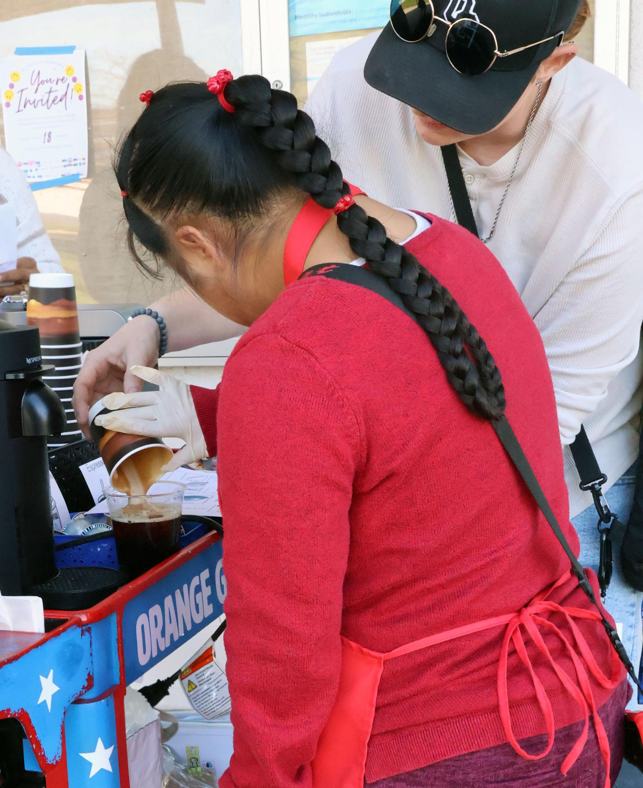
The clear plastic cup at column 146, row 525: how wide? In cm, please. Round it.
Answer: Approx. 8cm.
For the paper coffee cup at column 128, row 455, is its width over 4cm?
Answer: Yep.
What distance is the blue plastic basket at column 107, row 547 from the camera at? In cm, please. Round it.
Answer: Approx. 143cm.
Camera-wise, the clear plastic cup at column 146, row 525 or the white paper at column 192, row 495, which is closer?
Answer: The clear plastic cup.
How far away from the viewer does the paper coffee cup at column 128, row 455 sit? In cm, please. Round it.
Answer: Approx. 139cm.
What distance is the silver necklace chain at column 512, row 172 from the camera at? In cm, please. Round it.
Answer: Approx. 161cm.
